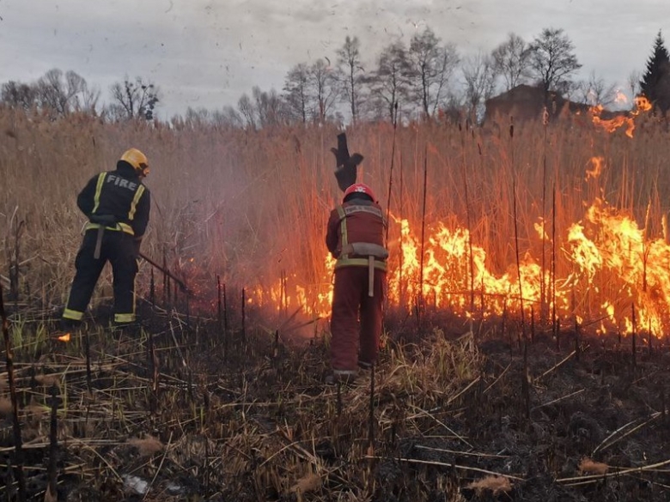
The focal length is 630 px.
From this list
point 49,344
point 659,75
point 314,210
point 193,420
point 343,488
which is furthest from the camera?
point 659,75

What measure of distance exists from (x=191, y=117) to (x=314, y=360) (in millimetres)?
7589

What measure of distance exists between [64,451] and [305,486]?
4.30 feet

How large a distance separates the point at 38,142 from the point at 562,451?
30.2ft

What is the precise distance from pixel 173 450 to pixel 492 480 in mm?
1629

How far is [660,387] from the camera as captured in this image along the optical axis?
378 cm

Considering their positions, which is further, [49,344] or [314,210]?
[314,210]

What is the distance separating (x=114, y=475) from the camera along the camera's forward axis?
3.11 meters

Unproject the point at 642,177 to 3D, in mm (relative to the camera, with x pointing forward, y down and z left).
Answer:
(6921, -845, -3510)

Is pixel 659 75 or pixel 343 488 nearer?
pixel 343 488

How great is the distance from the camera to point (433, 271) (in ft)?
20.6

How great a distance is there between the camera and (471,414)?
11.7 feet

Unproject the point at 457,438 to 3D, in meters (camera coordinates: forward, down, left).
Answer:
(3.37, 1.02, -0.67)

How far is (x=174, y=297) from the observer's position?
6325mm

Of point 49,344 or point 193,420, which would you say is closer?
point 193,420

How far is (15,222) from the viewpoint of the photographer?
791cm

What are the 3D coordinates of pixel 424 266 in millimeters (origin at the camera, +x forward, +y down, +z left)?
(6203, 154, -899)

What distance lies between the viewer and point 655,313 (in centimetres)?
516

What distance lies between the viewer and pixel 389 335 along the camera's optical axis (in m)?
5.07

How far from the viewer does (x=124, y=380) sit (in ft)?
14.3

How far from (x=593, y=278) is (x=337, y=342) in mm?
2673

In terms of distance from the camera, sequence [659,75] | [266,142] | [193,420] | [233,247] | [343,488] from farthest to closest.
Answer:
[659,75] → [266,142] → [233,247] → [193,420] → [343,488]

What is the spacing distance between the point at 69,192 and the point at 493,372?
6491 millimetres
